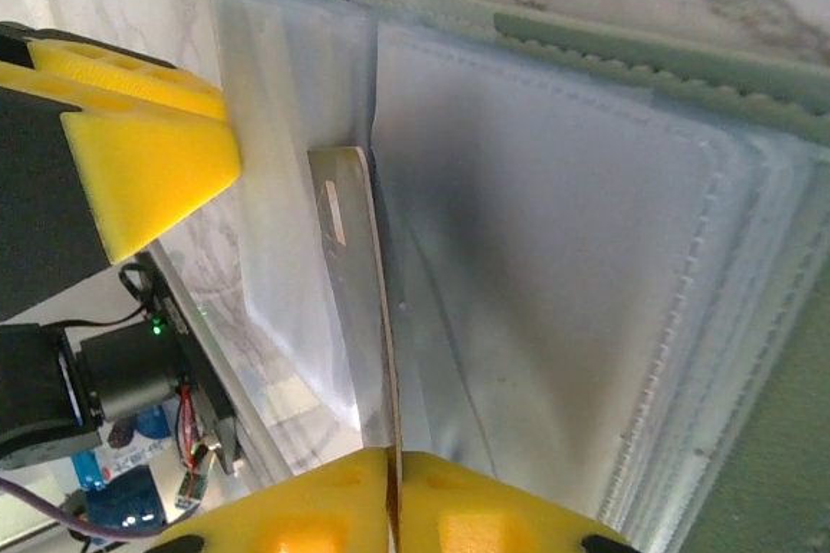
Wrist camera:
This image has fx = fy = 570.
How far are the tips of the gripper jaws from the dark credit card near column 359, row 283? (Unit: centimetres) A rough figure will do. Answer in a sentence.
The separation between the fingertips and the dark credit card near column 359, row 283 measures 4 centimetres.

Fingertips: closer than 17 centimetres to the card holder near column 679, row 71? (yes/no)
Yes.

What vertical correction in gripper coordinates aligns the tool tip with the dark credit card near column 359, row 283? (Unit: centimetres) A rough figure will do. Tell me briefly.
The gripper should go 2 centimetres up.

